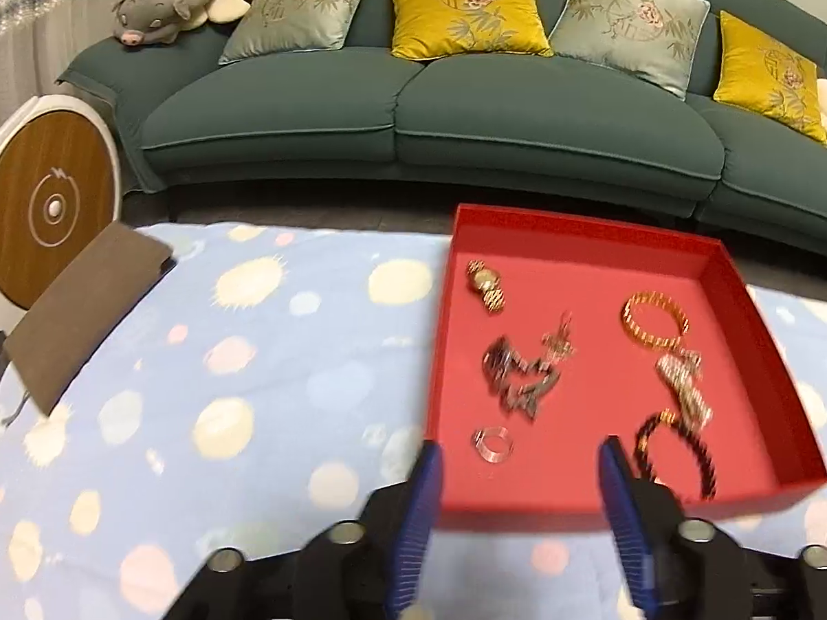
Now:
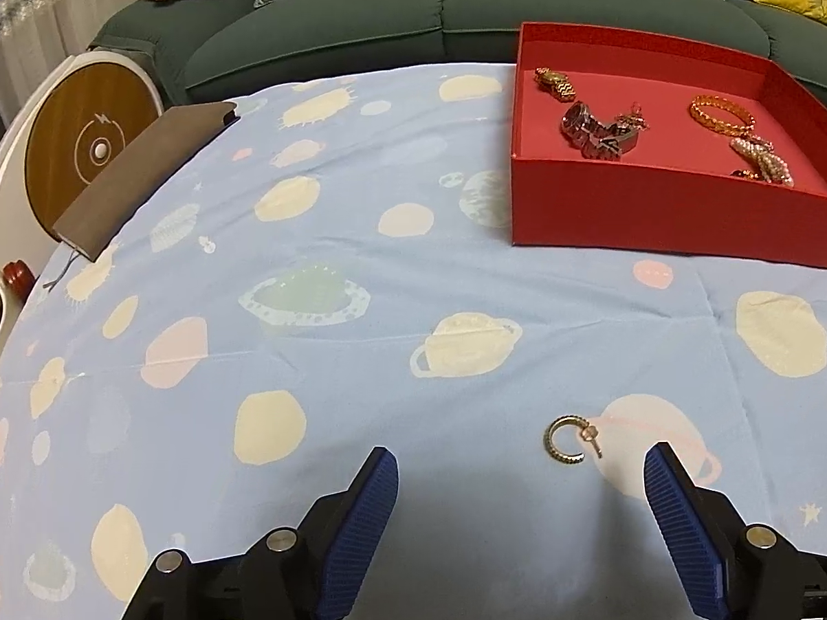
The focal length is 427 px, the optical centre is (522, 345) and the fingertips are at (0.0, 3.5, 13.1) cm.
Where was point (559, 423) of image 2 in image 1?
out of view
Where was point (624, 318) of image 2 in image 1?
[519, 604]
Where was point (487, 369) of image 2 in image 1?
out of view
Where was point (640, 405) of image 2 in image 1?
out of view
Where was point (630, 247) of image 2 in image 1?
[532, 530]
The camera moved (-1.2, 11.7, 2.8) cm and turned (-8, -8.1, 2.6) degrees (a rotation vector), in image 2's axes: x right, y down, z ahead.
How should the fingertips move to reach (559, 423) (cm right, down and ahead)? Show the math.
In image 1: out of view, so can't triangulate
Depth by eye ≈ 15.1 cm
Right of the camera = (x - centre x) × depth / focal length = (559 - 522) × 15.1 / 427 = 1.3 cm
Down from the camera = (y - centre y) × depth / focal length = (423 - 345) × 15.1 / 427 = 2.8 cm
From the fingertips = (right, down, depth) - fingertips = (1.3, 2.8, 15.1) - (0.0, 3.5, 13.1) = (1.3, -0.7, 2.0) cm
If I closed now, would that point be between the fingertips? no
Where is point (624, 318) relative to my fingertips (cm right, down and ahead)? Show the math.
In image 1: (519, 604)
Lens distortion: too large to triangulate
Depth by eye ≈ 17.8 cm
Right of the camera = (x - centre x) × depth / focal length = (624 - 522) × 17.8 / 427 = 4.3 cm
Down from the camera = (y - centre y) × depth / focal length = (318 - 345) × 17.8 / 427 = -1.1 cm
From the fingertips = (right, down, depth) - fingertips = (4.3, -1.1, 17.8) - (0.0, 3.5, 13.1) = (4.3, -4.6, 4.7) cm
If I closed now, would that point be between the fingertips? no
